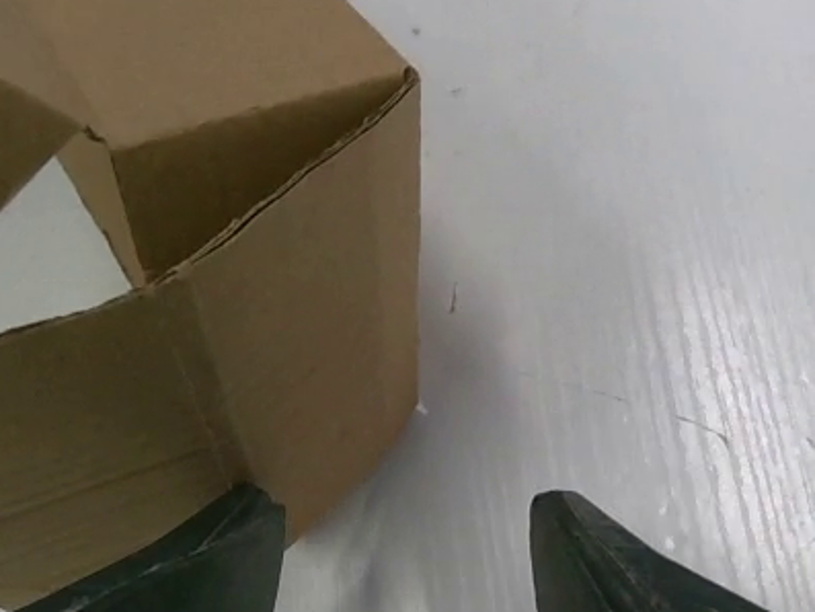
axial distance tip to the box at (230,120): 0.020 m
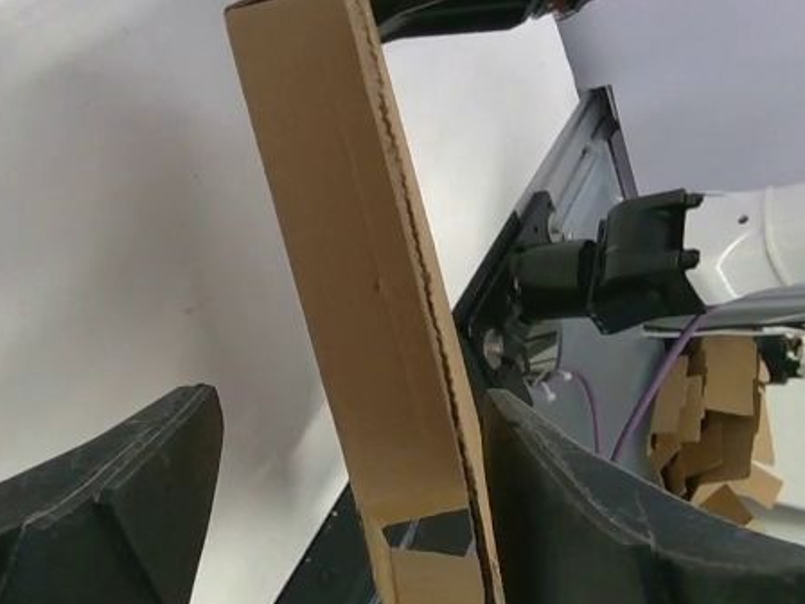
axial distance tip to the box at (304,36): 0.103 m
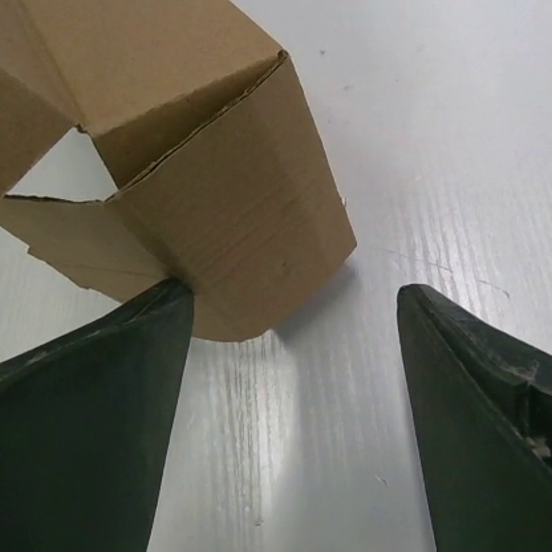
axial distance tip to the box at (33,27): 0.041 m
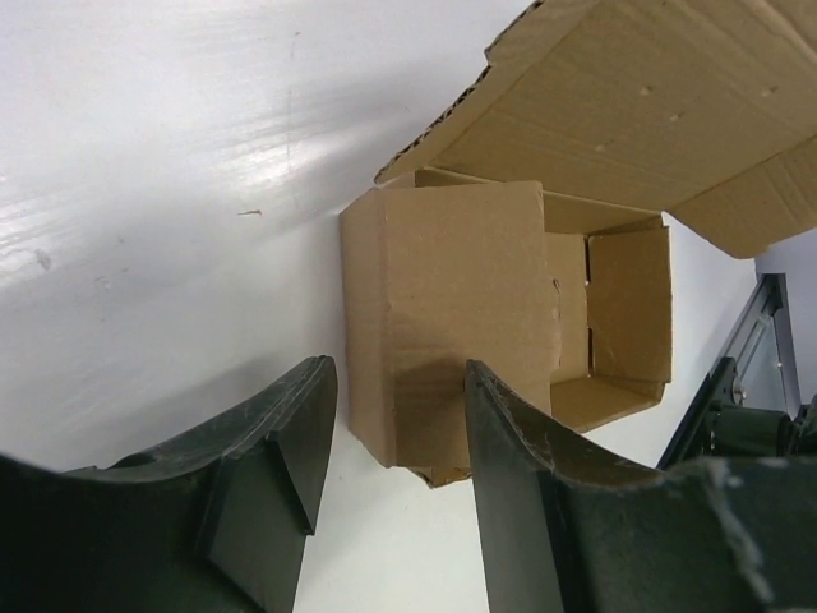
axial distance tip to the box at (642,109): 0.073 m
